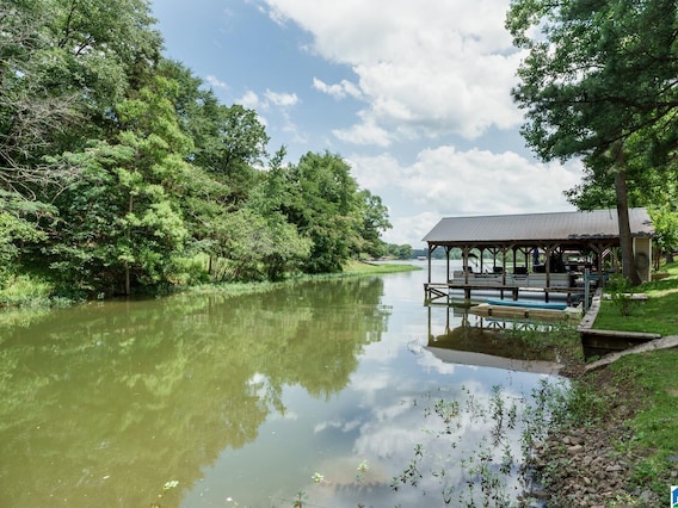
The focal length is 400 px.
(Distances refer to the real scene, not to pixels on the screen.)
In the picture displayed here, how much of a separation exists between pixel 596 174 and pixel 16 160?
2080 centimetres

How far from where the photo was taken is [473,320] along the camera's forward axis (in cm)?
1455

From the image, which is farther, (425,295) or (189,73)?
(189,73)

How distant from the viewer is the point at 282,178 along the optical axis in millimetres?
32778

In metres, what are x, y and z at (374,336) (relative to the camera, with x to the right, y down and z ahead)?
(1.04, 2.43, 11.72)

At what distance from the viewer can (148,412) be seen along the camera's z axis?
240 inches

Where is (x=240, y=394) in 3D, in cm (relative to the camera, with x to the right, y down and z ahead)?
(-167, 239, 687)

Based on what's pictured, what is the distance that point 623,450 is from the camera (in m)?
3.73

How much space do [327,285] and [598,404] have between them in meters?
23.7

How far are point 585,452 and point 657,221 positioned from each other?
20169mm

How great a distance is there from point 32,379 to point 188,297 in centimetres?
1203

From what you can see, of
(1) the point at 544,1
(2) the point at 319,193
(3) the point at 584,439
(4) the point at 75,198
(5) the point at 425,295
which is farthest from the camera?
(2) the point at 319,193

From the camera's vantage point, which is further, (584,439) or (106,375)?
(106,375)

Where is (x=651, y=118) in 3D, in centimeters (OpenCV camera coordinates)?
(564, -245, 715)

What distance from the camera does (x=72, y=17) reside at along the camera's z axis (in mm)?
18350

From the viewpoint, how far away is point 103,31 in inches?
752

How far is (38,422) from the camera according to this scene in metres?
5.73

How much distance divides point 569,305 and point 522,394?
11.0m

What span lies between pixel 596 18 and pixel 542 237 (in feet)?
39.2

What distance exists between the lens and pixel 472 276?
66.0 ft

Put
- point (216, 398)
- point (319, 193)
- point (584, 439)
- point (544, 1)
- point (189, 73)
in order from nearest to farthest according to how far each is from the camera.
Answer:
point (584, 439) → point (216, 398) → point (544, 1) → point (189, 73) → point (319, 193)

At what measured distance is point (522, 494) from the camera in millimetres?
3703

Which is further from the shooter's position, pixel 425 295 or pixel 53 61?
pixel 425 295
